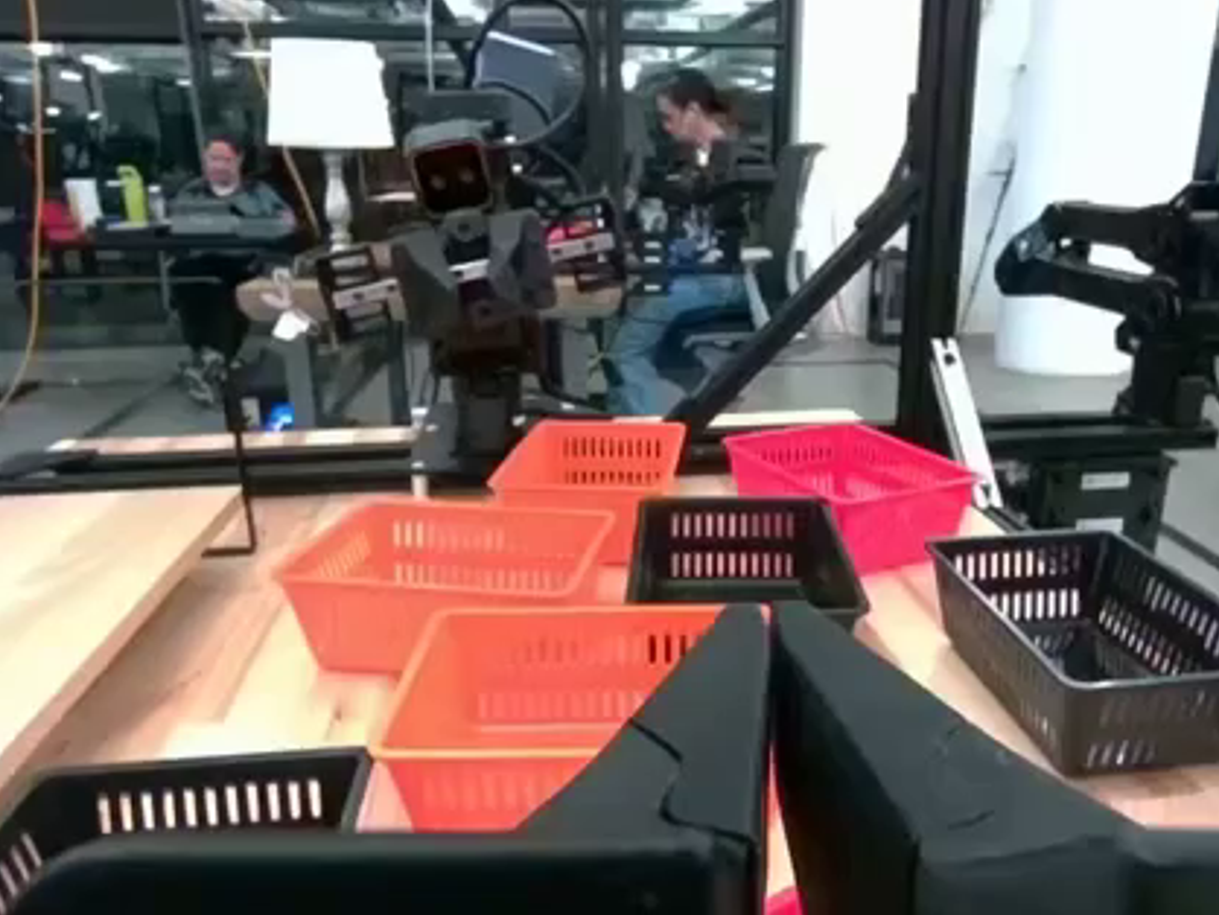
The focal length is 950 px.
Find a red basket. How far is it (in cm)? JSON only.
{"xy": [858, 467], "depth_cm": 73.1}
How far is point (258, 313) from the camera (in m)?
1.997
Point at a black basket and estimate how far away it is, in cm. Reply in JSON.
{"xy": [1170, 692], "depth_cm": 39.7}
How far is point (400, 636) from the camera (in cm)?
46.6
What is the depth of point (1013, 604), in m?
0.526
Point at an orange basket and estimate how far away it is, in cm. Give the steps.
Location: (418, 558)
Edges: (301, 619), (582, 513)
Size in the image = sqrt((582 - 301)^2 + (619 - 513)^2) = 300 px
Actual size ≈ 16.1 cm
Depth = focal length * actual size / size in the image = 950 * 16.1 / 300 = 51.0 cm
